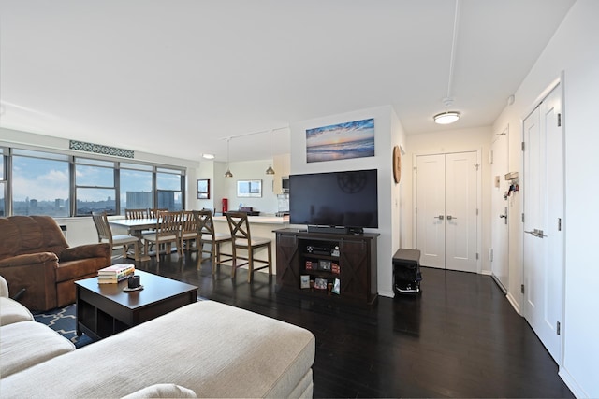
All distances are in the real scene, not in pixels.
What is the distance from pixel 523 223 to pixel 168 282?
3.56 m

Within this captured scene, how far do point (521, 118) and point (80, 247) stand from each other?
524cm

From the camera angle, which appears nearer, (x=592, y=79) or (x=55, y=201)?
(x=592, y=79)

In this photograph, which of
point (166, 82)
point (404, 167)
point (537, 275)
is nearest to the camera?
point (537, 275)

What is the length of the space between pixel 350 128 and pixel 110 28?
2.69m

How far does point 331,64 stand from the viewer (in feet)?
7.66

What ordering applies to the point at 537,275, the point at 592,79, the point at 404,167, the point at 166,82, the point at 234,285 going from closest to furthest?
the point at 592,79 < the point at 537,275 < the point at 166,82 < the point at 234,285 < the point at 404,167

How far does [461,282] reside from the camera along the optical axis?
371 centimetres

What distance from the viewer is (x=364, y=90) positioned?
284 cm

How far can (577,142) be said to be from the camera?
5.30 ft

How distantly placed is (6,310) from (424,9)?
3372mm

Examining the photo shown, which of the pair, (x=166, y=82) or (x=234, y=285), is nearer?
(x=166, y=82)

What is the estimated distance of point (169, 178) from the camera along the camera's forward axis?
752 cm

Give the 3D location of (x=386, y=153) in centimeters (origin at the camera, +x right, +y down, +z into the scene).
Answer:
(112, -59, 328)

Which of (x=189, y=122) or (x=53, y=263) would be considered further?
(x=189, y=122)

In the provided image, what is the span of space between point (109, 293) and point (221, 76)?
219cm

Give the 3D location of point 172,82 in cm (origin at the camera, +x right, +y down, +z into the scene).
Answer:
(-135, -125, 270)

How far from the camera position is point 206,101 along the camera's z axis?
3.22 metres

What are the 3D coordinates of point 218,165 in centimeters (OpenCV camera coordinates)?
(-257, -107, 802)

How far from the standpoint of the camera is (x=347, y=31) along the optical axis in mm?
1861

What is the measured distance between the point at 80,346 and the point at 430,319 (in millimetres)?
3210

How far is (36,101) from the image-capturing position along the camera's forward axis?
318 centimetres

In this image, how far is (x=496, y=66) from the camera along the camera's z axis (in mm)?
2346
